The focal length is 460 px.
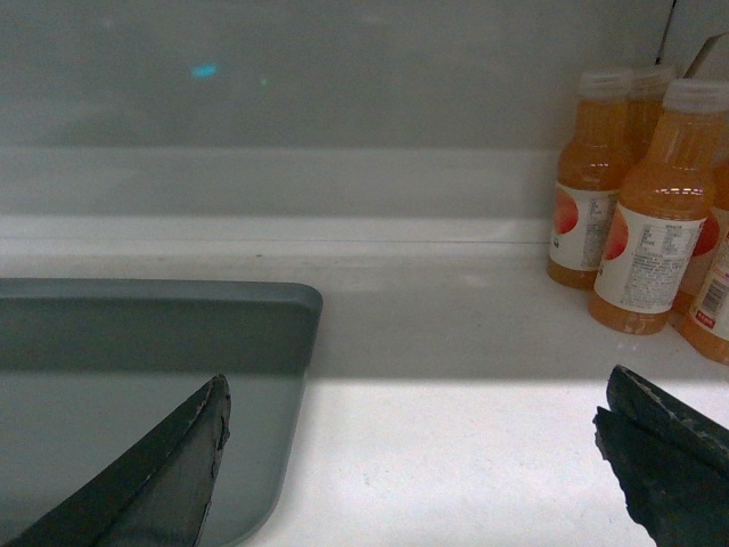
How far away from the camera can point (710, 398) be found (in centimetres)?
32.5

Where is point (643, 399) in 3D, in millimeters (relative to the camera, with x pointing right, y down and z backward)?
(53, 23, -88)

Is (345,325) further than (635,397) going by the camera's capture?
Yes

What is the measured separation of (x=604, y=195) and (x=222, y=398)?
0.395 m

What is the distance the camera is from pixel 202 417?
8.3 centimetres

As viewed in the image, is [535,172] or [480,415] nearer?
[480,415]

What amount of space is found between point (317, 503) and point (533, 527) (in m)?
0.117

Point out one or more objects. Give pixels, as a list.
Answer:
- silver tray [125,377]

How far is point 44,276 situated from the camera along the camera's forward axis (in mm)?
477

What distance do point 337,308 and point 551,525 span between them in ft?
0.815

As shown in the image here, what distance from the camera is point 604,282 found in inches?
15.35

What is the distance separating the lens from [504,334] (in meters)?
0.393

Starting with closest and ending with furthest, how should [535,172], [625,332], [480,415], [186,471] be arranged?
[186,471], [480,415], [625,332], [535,172]

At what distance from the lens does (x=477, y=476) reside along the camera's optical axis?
266 millimetres

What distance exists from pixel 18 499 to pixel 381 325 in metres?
0.268

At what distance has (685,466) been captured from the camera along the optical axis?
7.6 cm

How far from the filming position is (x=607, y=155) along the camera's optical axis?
1.270ft

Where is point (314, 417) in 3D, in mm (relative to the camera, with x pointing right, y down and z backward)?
(-37, 93, -306)
